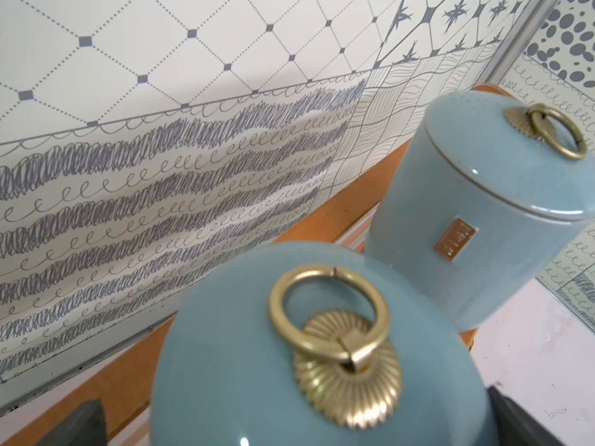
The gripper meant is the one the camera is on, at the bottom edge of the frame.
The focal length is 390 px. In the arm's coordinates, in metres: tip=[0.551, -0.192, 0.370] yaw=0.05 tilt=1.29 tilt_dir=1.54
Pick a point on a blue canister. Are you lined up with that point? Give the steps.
Blue canister: pixel (496, 189)
Where the gripper would land if lowered straight down: (296, 421)
Error right in the image: about 0.069 m
Error up in the image: about 0.072 m
Image right, in the arm's axes = (cos(yaw), sin(yaw)) = (cos(0.05), sin(0.05)) = (0.999, 0.050)
Image up, in the arm's axes = (-sin(yaw), cos(yaw)) = (-0.050, 0.999)
Move = error right * image right + error up * image up = 0.069 * (0.999, 0.050) + 0.072 * (-0.050, 0.999) = (0.065, 0.075) m
Target = tip + move = (0.551, -0.192) + (0.065, 0.075) = (0.616, -0.117) m
Distance to move = sqrt(0.065^2 + 0.075^2) = 0.099 m
Lined up (within 0.02 m)? 0.099 >= 0.02, so no
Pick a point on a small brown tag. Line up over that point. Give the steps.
Small brown tag: pixel (455, 239)
Where the gripper would land if lowered straight down: (296, 421)
Error right in the image: about 0.067 m
Error up in the image: about 0.071 m
Image right, in the arm's axes = (cos(yaw), sin(yaw)) = (cos(0.05), sin(0.05)) = (0.999, 0.050)
Image up, in the arm's axes = (-sin(yaw), cos(yaw)) = (-0.050, 0.999)
Move = error right * image right + error up * image up = 0.067 * (0.999, 0.050) + 0.071 * (-0.050, 0.999) = (0.063, 0.074) m
Target = tip + move = (0.551, -0.192) + (0.063, 0.074) = (0.614, -0.118) m
Distance to move = sqrt(0.063^2 + 0.074^2) = 0.097 m
Lined up to begin with (within 0.02 m)? 0.097 >= 0.02, so no
